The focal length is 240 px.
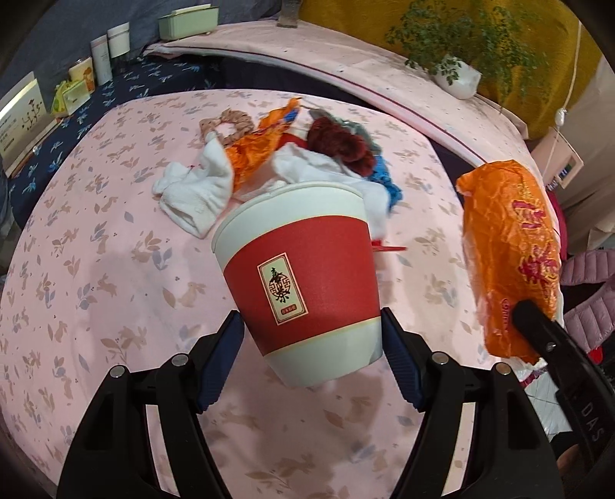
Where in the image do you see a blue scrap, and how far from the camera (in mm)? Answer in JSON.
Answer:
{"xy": [384, 177], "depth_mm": 256}

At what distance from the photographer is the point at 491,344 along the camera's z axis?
0.358 feet

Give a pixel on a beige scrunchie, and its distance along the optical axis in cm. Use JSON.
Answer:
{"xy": [231, 123], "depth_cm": 28.5}

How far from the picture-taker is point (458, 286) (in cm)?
22.3

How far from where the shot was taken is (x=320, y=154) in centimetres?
21.0

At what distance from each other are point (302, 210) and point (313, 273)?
0.03m

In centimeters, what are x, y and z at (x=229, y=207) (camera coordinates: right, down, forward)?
(-7.7, -4.1, 22.0)

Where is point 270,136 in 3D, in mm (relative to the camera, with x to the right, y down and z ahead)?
(-32, -96, 184)

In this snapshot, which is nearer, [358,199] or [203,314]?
[358,199]

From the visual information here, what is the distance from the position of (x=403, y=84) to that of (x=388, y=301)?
0.54m

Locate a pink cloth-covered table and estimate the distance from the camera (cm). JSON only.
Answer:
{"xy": [115, 292], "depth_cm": 15.9}

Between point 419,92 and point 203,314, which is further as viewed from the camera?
point 419,92

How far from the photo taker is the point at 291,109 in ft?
0.71

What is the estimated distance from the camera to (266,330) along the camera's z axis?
9.8 centimetres

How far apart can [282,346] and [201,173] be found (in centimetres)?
17.8

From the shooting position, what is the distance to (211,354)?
77 mm

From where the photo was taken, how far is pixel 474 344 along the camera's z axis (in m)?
0.19

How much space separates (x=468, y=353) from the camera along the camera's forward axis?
0.19 m

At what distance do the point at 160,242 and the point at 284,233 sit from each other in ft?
0.52

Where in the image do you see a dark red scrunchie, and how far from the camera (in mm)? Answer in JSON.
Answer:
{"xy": [338, 142], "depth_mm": 207}

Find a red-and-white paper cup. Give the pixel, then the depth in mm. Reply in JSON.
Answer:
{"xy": [304, 280], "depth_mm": 95}

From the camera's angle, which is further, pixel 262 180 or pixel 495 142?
pixel 495 142
